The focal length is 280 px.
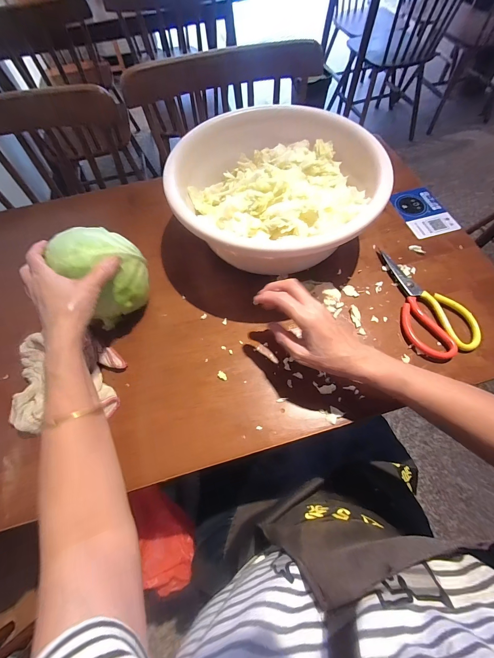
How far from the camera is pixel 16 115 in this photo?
1.922 feet

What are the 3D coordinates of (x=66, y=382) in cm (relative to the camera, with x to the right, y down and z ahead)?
(-19.5, 5.8, 30.1)

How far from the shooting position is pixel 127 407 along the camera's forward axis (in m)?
0.390

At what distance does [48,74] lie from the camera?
0.973m

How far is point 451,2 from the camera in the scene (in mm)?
1394

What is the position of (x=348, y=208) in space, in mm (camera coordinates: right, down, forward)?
(144, -172, 397)

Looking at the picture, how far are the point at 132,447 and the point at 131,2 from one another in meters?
1.335

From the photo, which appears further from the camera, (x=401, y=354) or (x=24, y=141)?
(x=24, y=141)

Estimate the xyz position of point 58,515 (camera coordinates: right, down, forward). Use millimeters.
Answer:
(-179, 177, 264)

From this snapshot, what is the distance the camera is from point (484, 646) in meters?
0.168

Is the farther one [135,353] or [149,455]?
[135,353]

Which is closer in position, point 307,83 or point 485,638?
point 485,638

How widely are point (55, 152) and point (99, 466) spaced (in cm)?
72.7

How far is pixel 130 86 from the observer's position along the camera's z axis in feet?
1.965

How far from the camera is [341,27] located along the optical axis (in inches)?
77.45

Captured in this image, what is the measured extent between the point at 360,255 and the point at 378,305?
0.363ft

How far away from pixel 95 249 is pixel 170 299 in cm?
14.6

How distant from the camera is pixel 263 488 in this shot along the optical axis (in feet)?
1.933

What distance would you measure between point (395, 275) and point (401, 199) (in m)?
0.216

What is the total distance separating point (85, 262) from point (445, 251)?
1.894 feet

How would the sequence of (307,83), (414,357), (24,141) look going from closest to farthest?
(414,357)
(24,141)
(307,83)

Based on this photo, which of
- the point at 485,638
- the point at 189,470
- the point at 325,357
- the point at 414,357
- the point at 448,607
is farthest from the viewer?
the point at 414,357

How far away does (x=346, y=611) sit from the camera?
0.640ft
